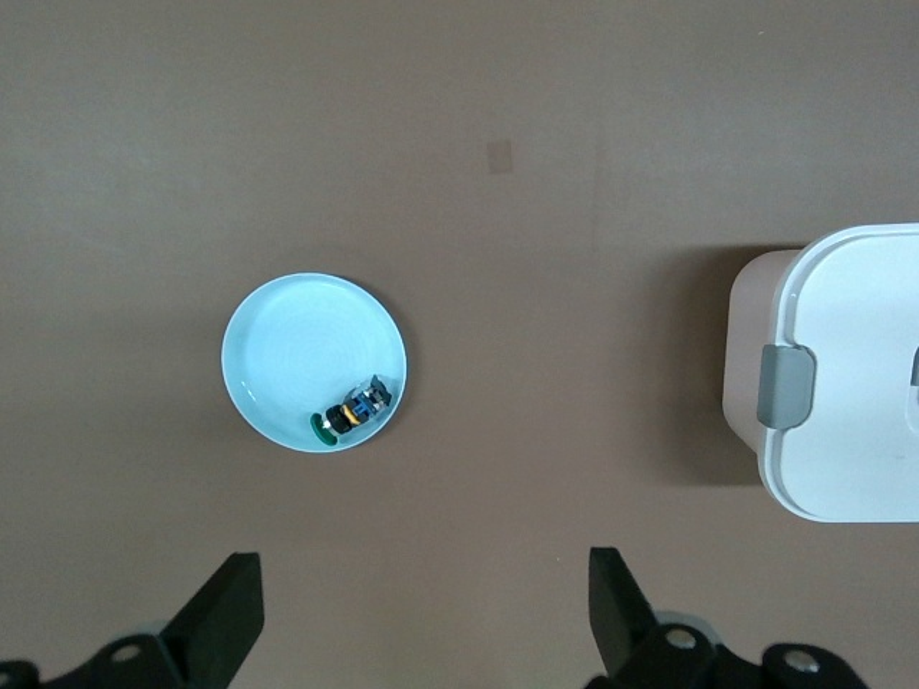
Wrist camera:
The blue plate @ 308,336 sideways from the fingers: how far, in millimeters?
147 millimeters left
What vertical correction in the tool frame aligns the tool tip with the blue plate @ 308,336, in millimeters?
41 millimeters up
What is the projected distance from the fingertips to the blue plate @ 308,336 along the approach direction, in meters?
~0.401 meters
